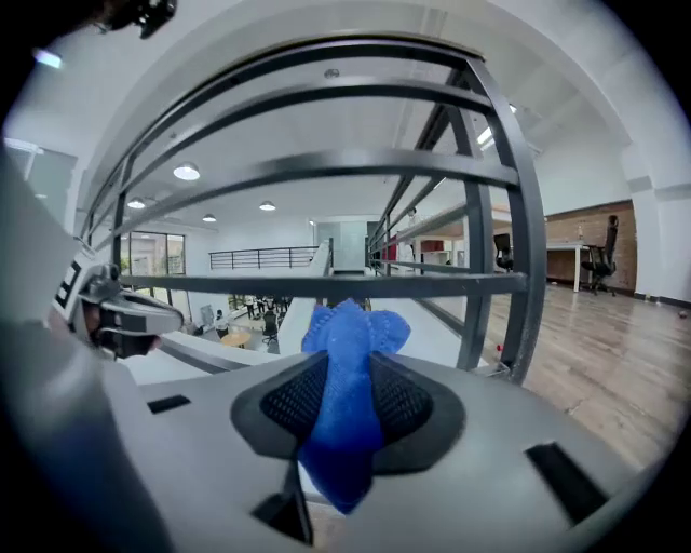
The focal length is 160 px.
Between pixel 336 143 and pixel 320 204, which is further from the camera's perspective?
pixel 320 204

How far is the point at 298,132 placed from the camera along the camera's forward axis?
3.045 metres

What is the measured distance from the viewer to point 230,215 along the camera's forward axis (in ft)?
20.074

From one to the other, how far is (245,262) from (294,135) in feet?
18.025

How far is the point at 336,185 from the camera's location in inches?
220.44

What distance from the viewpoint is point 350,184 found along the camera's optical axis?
18.240 ft

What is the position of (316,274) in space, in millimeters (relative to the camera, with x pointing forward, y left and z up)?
(4325, 888, -90)

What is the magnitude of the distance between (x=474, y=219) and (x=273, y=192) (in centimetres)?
704.8

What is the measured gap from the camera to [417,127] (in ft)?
8.702

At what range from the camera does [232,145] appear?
2.975 m

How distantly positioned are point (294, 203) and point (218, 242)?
175.14 inches

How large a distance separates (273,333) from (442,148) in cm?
790.8

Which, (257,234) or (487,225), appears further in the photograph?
(257,234)

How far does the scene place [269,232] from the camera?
6.438 meters

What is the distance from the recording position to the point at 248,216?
6283 millimetres

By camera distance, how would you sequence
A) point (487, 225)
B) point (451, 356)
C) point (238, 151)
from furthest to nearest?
point (238, 151)
point (451, 356)
point (487, 225)

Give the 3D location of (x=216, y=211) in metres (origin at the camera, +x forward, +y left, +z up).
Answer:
(5.728, 5.911, 2.685)

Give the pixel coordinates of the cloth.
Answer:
[347, 347]
